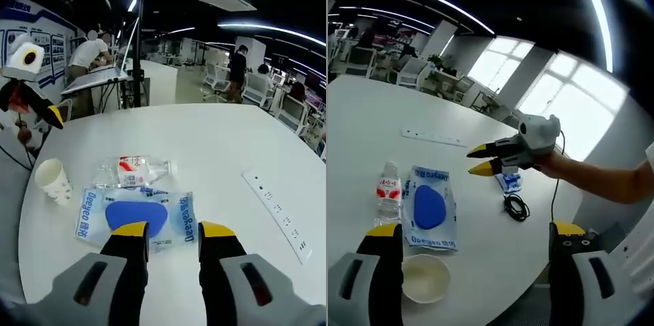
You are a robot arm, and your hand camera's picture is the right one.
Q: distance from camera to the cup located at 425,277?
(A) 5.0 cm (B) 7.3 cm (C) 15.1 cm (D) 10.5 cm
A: C
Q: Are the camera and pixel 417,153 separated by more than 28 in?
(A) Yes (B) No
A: B
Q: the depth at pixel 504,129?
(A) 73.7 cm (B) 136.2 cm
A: B
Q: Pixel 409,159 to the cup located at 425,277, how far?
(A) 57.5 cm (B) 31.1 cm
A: B
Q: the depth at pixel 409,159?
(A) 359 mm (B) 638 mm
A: A
